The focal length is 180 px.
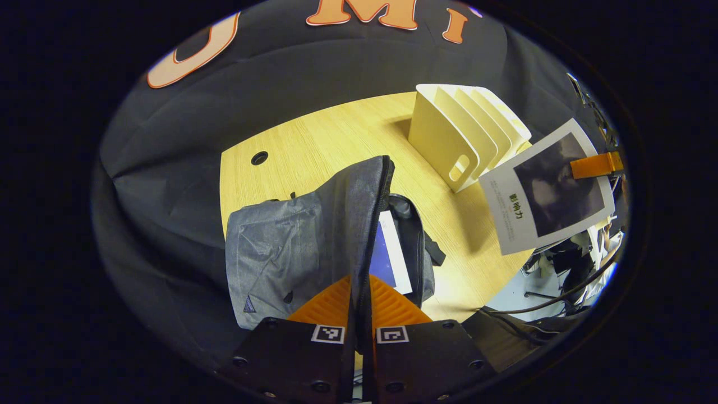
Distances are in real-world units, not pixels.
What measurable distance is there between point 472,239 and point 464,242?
0.074 ft

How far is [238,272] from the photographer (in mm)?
261

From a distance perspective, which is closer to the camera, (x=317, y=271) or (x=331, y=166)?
(x=317, y=271)

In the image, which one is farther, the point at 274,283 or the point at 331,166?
the point at 331,166

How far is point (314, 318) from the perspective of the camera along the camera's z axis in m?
0.077

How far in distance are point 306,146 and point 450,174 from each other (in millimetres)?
381

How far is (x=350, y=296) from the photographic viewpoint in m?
0.104

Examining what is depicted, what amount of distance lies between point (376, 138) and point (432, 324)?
489mm

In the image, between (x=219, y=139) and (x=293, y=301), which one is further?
(x=219, y=139)

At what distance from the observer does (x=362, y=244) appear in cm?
12.4

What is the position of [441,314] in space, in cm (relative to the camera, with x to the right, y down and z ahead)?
(16.5, 24.7, 26.6)

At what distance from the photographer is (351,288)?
112 millimetres

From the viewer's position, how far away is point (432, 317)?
266mm

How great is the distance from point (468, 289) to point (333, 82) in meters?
0.728

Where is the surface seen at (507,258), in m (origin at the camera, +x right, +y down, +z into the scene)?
(0.362, 0.149, 0.306)

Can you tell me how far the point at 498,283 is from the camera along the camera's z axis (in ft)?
0.932

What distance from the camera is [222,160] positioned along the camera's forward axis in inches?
17.62

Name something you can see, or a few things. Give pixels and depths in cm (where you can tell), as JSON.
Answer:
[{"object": "white bookshelf", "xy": [460, 134], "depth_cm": 27.1}, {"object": "blue cover", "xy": [390, 255]}, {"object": "wooden tabletop", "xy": [336, 134], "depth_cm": 47.3}, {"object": "grey schoolbag", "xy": [297, 247], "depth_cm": 29.8}, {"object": "grey-and-white book", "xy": [552, 188]}]
